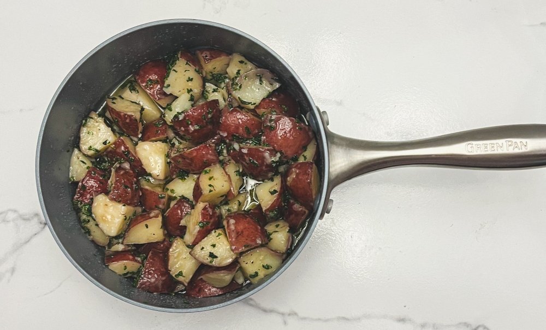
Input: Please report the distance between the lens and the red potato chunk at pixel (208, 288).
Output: Around 0.386m.
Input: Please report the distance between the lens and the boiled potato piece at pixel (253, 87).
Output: Around 0.392m.
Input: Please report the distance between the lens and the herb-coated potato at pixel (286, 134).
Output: Around 0.372m.
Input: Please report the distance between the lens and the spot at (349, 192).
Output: Around 0.428m.
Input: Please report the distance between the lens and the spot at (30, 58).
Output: Around 0.438m.
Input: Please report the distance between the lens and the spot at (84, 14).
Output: Around 0.439m.
